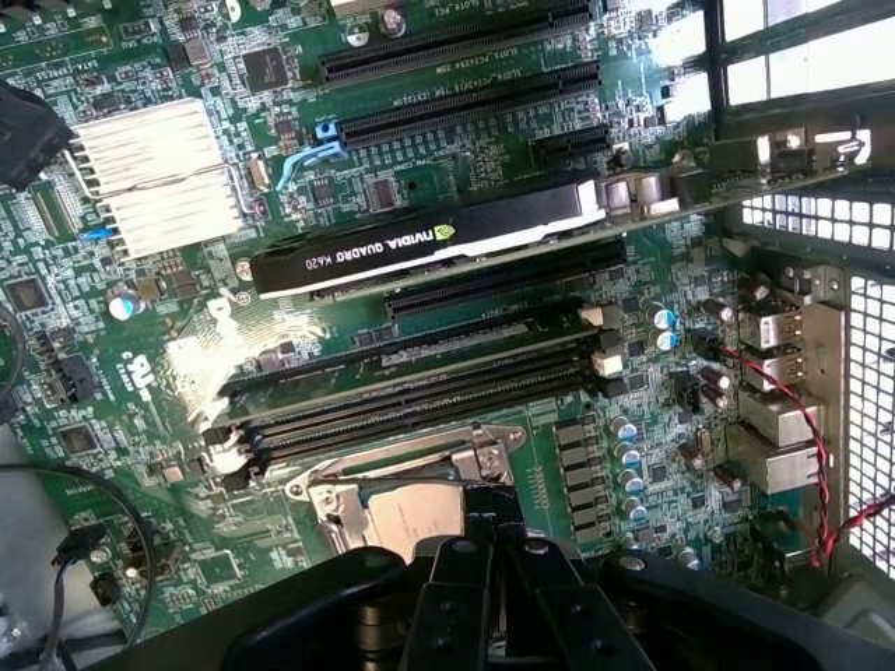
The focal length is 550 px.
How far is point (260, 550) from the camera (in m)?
0.238
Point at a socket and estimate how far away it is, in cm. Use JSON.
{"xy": [399, 510], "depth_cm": 22.9}
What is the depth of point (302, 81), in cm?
18.3
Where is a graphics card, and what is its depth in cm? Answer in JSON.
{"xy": [421, 242], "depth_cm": 13.3}
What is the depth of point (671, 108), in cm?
19.5
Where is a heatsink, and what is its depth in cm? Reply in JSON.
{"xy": [158, 174], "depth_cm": 17.9}
